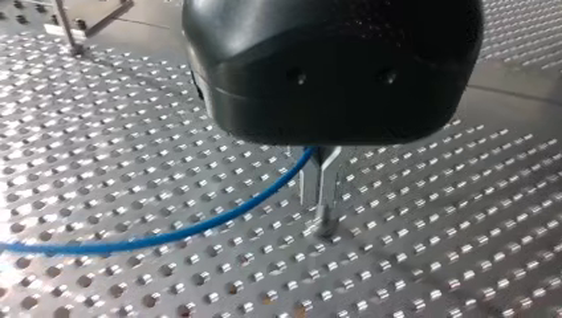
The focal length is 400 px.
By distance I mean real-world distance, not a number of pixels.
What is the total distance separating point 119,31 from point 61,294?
1.026 ft

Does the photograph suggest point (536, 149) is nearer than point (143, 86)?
Yes

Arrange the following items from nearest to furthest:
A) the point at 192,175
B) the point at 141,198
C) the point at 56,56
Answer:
1. the point at 141,198
2. the point at 192,175
3. the point at 56,56

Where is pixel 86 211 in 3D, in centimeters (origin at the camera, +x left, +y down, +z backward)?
(12.7, 2.8, -26.1)

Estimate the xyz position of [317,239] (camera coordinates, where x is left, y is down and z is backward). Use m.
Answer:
(-0.021, 0.045, -0.254)

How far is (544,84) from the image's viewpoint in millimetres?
412

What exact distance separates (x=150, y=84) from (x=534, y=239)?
0.33 meters

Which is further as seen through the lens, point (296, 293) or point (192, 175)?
point (192, 175)

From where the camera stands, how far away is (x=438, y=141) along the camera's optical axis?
33.4 cm

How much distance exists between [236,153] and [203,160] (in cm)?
2.6

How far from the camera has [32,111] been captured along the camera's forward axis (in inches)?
13.01

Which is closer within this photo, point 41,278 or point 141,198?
point 41,278

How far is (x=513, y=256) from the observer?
0.25m

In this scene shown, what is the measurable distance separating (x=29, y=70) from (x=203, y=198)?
232 mm

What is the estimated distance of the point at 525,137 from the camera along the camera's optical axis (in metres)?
0.35

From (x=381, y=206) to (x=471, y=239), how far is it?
0.06 metres

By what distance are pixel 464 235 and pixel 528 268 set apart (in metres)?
0.04

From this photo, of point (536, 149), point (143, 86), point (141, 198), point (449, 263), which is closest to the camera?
point (449, 263)

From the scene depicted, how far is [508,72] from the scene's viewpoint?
426 millimetres

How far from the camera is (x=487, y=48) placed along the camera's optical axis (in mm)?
461

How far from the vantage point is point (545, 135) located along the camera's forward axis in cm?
34.8

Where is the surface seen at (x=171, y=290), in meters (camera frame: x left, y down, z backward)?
(0.063, 0.068, -0.225)

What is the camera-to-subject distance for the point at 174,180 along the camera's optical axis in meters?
0.28
